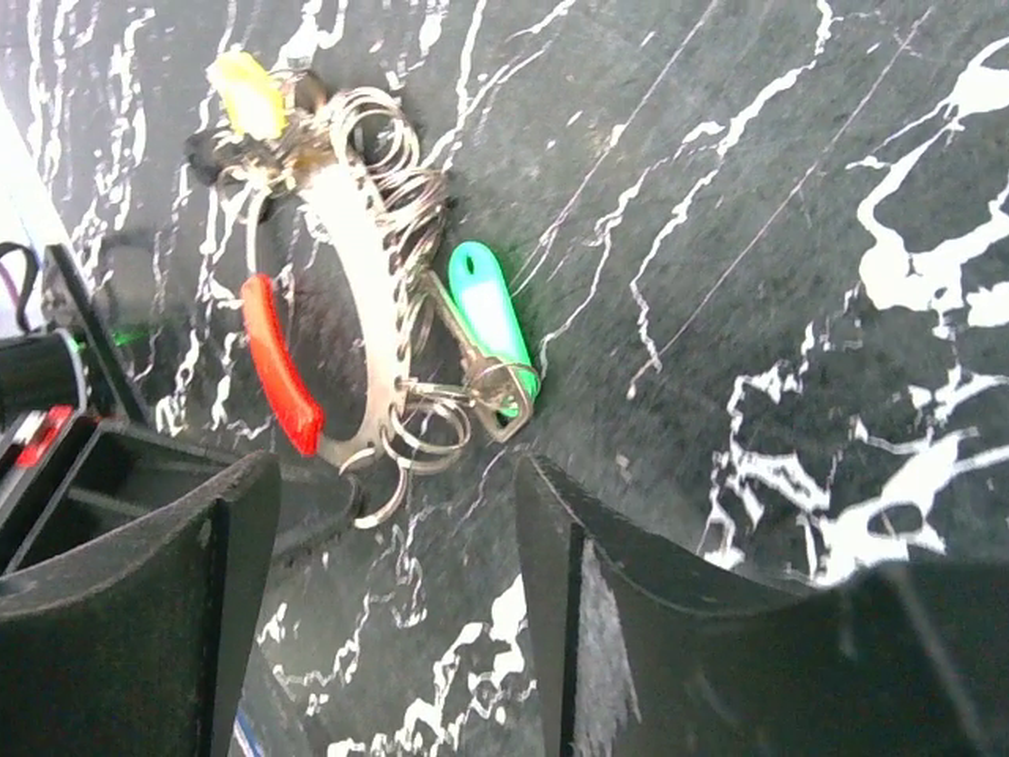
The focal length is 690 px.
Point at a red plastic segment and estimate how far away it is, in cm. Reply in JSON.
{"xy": [300, 413], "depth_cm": 24.7}
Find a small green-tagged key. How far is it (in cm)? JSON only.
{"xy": [480, 295], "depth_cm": 18.1}
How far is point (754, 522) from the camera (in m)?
0.146
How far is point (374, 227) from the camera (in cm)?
20.2
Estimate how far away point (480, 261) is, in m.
0.182
